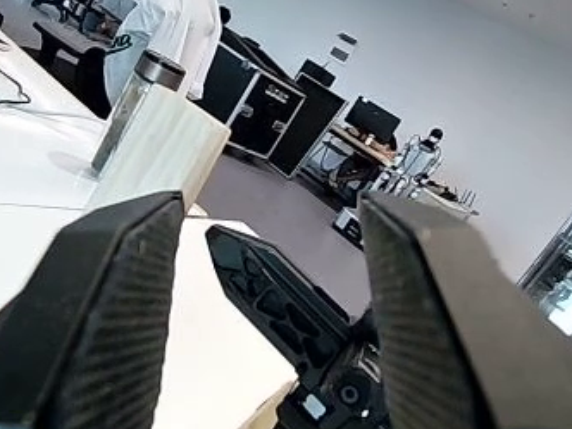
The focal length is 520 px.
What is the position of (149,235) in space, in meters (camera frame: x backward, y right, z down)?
(-0.078, -0.021, 0.003)

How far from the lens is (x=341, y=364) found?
8.27 inches

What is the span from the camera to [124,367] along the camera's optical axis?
70 millimetres

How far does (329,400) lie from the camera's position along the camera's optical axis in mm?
212

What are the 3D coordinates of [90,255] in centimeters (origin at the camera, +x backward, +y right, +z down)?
(-6.8, -2.6, 0.5)

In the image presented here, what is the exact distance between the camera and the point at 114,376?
2.63 inches

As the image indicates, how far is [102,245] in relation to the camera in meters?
0.070

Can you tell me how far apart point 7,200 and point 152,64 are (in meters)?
0.255

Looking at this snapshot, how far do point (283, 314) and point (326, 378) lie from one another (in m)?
0.030

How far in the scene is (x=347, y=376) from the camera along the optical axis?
0.684ft

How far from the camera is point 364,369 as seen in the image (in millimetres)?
207

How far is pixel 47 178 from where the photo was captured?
0.619 meters

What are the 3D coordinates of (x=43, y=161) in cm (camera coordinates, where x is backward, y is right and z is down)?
(-65.2, -31.0, -6.8)

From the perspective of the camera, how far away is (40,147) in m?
0.687
